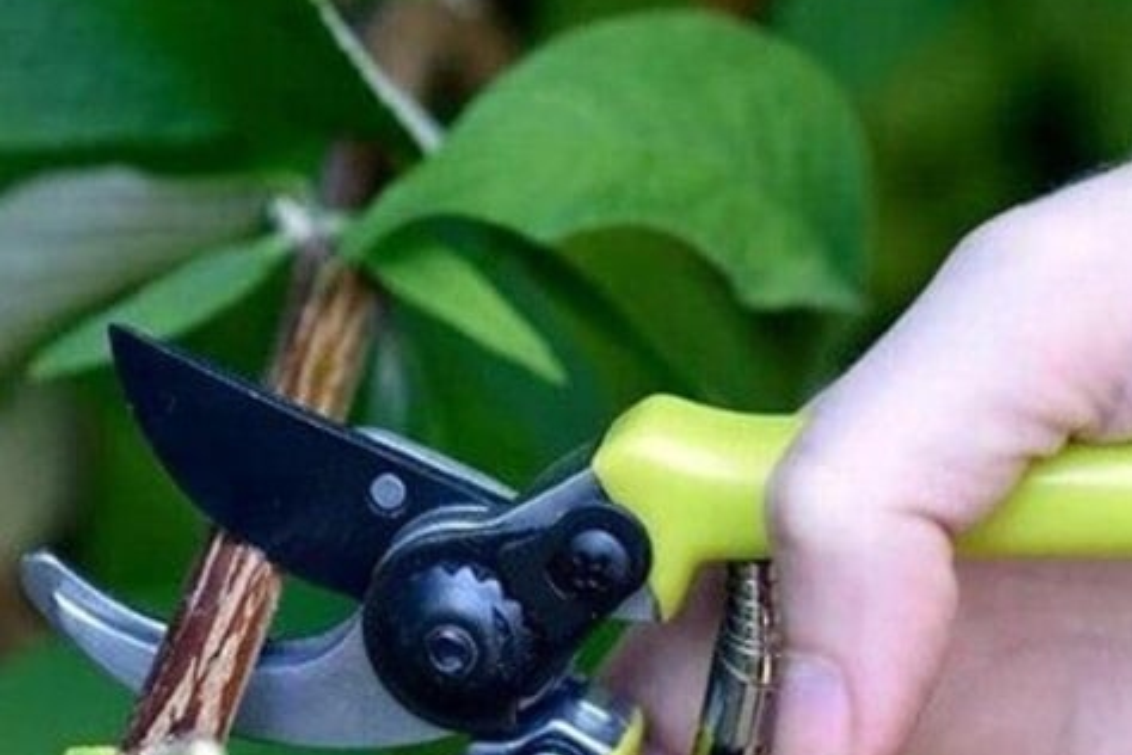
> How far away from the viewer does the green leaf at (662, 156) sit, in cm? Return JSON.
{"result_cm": 72.6}
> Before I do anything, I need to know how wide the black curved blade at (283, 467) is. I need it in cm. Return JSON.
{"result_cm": 1.9}
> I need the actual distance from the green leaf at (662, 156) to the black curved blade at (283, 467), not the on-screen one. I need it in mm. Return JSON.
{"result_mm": 116}
